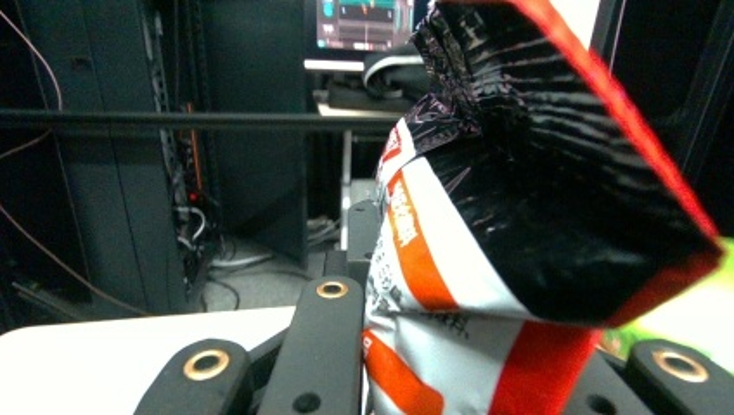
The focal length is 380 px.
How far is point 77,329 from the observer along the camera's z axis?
0.385m

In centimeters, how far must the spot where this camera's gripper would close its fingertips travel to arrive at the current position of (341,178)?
152.9

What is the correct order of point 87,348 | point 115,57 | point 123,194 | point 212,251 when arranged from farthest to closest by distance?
1. point 212,251
2. point 123,194
3. point 115,57
4. point 87,348

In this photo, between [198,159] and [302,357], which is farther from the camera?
[198,159]

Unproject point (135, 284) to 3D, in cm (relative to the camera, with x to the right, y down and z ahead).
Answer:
(-75.5, 25.1, 121.9)

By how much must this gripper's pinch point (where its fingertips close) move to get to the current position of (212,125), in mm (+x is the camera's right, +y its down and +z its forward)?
(-396, -213, 820)

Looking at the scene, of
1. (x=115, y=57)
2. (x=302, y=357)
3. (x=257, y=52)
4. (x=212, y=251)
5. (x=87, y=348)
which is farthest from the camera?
(x=212, y=251)

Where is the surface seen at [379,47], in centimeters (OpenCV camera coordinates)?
(4.6, -56.7, 132.5)

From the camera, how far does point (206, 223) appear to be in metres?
1.596

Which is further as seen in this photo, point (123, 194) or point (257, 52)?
point (257, 52)

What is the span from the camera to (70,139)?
100.9cm

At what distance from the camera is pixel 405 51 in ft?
3.550

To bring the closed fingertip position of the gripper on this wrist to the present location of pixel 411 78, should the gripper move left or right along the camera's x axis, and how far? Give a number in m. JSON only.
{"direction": "right", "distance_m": 0.116}

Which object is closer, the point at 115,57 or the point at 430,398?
the point at 430,398

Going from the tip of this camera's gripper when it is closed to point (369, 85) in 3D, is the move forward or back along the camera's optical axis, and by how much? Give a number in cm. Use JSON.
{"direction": "forward", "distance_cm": 98.9}

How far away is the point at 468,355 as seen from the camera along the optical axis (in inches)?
2.34

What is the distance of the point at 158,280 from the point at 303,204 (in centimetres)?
54.3

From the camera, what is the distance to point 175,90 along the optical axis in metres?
1.268

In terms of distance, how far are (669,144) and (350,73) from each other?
1.077m

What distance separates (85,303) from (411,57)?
1266mm

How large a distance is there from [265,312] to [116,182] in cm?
92.2

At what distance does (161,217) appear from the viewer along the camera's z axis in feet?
3.791

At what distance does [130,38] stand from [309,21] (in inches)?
21.33

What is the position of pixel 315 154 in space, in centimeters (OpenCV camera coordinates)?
(-22.2, -23.0, 163.4)

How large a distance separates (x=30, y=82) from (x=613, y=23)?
1.674 meters

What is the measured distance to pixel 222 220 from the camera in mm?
1712

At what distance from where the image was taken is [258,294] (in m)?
1.516
